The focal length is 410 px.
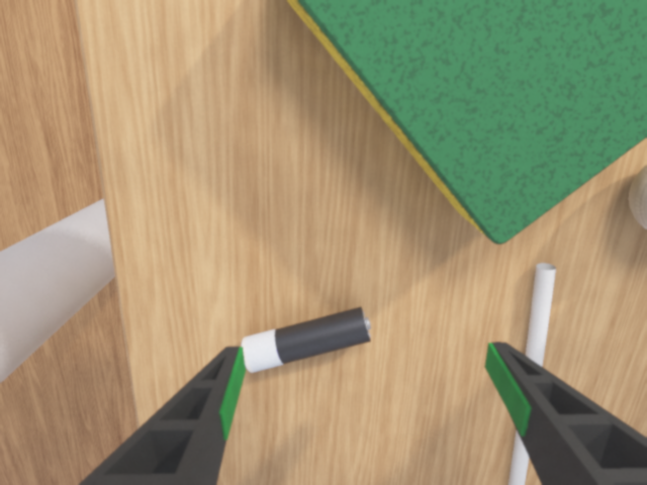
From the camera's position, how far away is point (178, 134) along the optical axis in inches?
5.72

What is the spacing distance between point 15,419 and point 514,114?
4.022 ft

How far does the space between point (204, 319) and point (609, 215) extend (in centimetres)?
16.4

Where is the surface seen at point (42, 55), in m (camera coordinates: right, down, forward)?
(-0.471, -0.315, 0.697)

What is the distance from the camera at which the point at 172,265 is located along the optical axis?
0.533 ft

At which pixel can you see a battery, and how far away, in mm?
(306, 340), 160 mm

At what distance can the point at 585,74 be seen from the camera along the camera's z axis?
10.9cm

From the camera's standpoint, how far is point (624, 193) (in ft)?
0.510

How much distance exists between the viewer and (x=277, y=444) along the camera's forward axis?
19.5cm

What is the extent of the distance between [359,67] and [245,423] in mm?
159

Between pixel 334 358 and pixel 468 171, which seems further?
pixel 334 358

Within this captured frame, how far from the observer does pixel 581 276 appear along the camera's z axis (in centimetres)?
16.7

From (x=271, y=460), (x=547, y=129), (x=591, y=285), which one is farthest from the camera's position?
(x=271, y=460)

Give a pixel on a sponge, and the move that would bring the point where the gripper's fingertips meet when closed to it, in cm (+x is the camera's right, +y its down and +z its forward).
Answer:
(497,92), offset (3.4, -7.4, -1.5)

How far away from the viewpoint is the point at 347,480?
20.3 cm

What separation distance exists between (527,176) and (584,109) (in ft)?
0.072

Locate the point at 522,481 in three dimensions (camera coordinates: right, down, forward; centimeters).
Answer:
(9.4, 11.3, 19.6)

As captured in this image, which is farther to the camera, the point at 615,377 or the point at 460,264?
the point at 615,377

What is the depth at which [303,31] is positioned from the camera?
0.135 metres
